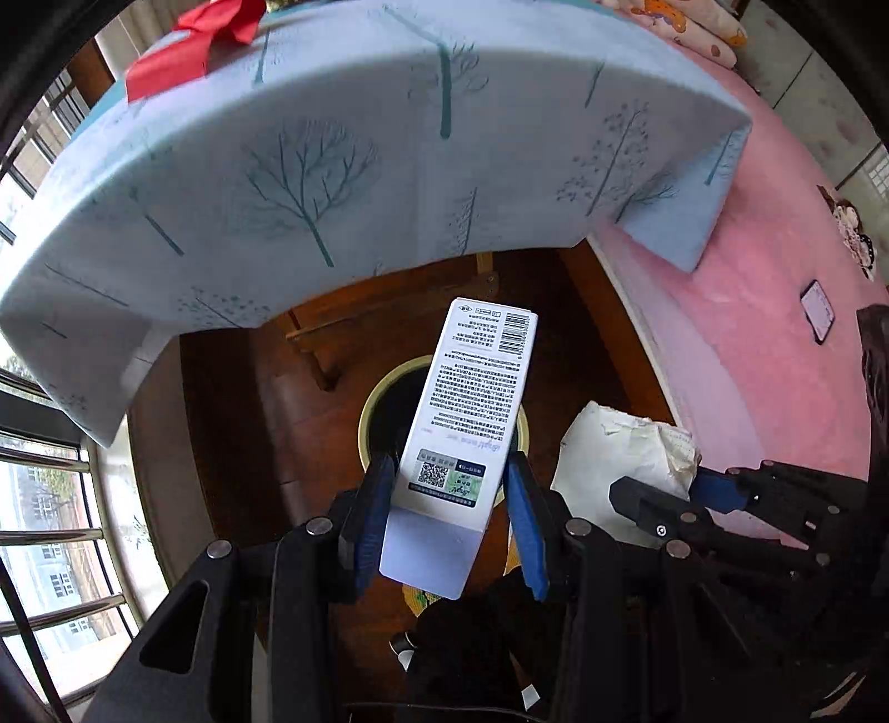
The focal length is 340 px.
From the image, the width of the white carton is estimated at 0.035 m.
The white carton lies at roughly 0.118 m from the camera.
